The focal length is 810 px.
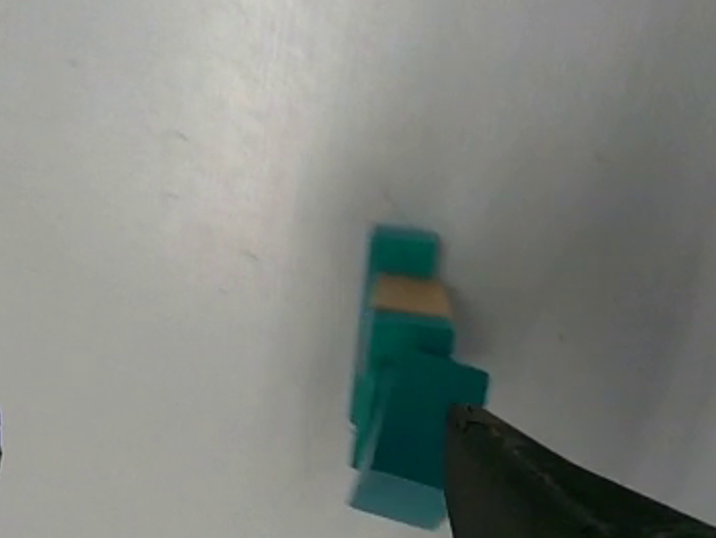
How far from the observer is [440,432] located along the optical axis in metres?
0.221

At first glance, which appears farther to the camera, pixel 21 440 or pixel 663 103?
pixel 21 440

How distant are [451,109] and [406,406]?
5.23 inches

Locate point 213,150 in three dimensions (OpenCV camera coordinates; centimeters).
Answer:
(-5.8, -4.7, 32.0)

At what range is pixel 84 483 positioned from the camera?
354 mm

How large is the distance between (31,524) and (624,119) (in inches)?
12.22

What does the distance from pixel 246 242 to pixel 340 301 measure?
45 mm

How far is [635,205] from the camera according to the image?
31.6 centimetres

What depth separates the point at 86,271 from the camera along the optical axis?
33.3 cm

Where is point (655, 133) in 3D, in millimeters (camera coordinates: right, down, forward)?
(106, -48, 311)

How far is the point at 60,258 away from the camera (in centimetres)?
33.2

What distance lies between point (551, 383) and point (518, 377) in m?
0.013

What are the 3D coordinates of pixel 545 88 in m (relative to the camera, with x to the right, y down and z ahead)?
(0.067, -0.065, 0.309)

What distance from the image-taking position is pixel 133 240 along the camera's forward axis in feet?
1.079

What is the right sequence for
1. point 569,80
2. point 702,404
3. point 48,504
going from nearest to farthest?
point 569,80 → point 702,404 → point 48,504

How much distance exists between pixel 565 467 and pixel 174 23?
25.4 centimetres

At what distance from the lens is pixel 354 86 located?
1.025 ft

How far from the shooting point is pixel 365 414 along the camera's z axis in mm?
240

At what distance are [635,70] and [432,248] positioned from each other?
9.5cm

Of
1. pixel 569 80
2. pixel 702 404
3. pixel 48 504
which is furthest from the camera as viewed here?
pixel 48 504

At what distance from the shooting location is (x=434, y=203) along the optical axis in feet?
1.050

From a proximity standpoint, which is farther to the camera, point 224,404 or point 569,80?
point 224,404
